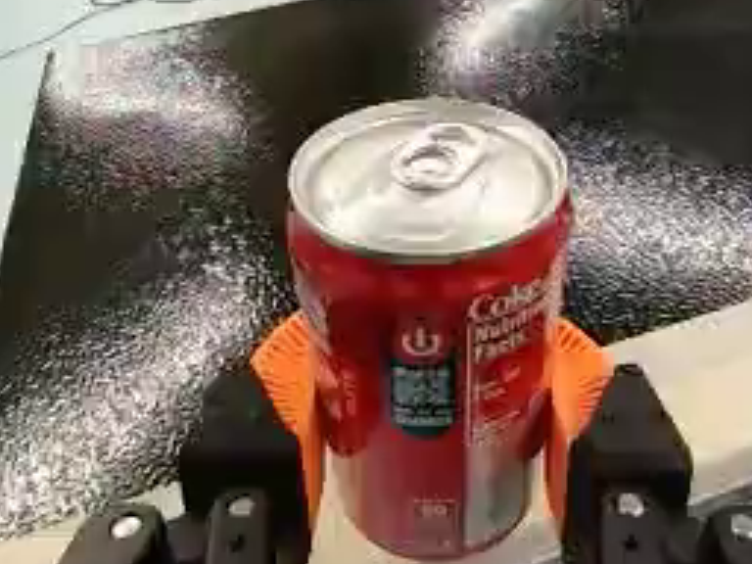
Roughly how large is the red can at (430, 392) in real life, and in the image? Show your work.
Physical span ≈ 11.2 cm
Edge pixels: (430, 101), (430, 556)
Apparent span = 556 − 101 = 455 px
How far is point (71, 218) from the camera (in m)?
0.325
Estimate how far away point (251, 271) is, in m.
0.288
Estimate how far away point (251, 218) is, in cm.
31.3
